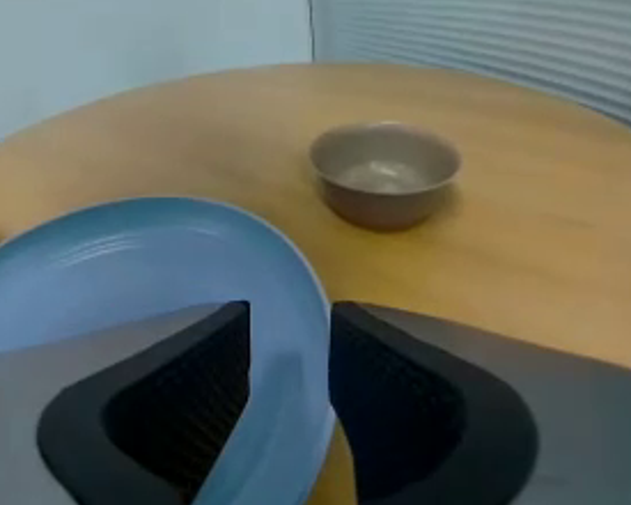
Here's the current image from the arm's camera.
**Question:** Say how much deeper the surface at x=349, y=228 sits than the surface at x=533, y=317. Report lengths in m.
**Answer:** 0.069

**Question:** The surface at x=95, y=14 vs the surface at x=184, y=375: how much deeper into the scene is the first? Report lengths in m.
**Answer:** 0.730

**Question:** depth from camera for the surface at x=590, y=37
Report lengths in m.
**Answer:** 0.382

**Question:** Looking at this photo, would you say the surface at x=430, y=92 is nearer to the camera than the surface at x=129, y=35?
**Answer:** Yes.

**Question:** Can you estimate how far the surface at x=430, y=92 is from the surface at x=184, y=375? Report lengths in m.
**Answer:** 0.473

